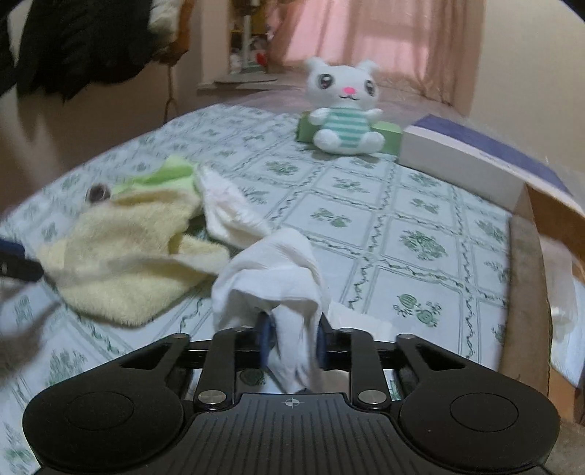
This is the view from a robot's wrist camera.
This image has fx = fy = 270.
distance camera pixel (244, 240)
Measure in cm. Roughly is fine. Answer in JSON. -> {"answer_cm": 22}
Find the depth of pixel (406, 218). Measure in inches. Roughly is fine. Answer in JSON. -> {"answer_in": 11}
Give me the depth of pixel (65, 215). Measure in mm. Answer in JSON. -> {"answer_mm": 266}
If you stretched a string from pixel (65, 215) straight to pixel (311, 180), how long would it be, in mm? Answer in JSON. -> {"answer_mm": 333}
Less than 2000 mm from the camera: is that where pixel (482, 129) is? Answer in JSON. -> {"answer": true}
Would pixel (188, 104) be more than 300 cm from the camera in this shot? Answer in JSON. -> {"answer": false}
